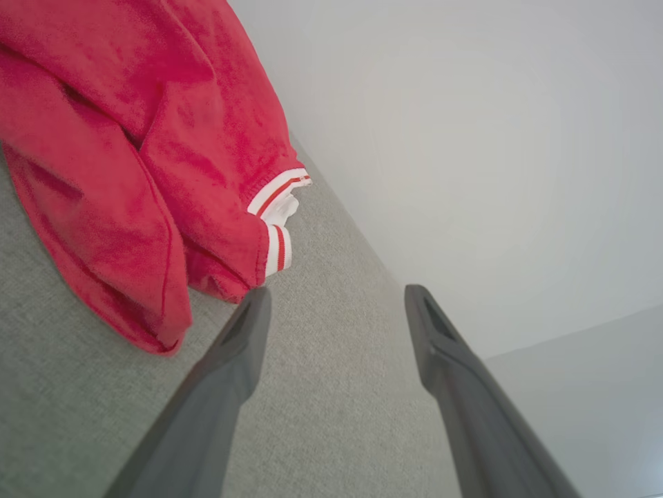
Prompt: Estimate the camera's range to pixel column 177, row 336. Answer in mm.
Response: Roughly 151 millimetres.

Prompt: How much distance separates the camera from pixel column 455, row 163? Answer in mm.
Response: Roughly 605 millimetres.

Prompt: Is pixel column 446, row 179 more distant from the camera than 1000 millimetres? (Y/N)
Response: N.

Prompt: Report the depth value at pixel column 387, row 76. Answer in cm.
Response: Roughly 55.3 centimetres.

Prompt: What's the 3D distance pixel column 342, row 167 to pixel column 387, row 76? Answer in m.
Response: Roughly 0.168 metres.

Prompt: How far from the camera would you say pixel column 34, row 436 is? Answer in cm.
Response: Roughly 11.8 centimetres.

